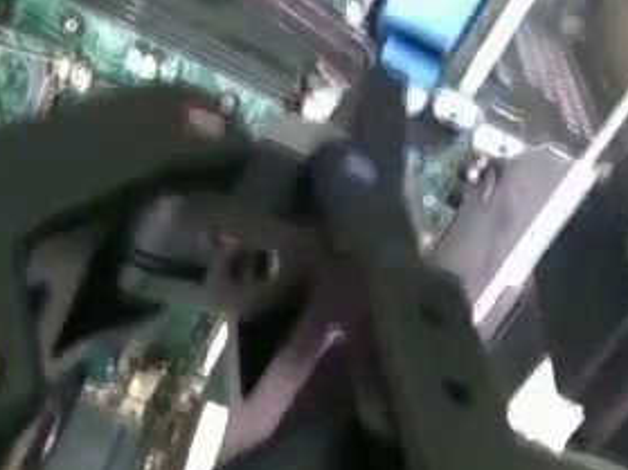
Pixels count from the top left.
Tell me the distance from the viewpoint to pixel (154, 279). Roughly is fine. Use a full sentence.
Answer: The camera is separated from pixel (154, 279) by 10 cm.
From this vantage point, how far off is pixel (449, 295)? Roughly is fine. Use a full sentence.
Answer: From the lens, pixel (449, 295) is about 9 cm away.
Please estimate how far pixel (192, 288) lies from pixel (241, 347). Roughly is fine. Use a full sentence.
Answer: A straight line from pixel (192, 288) to pixel (241, 347) would be 1 cm long.
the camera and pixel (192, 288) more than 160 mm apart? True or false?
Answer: False
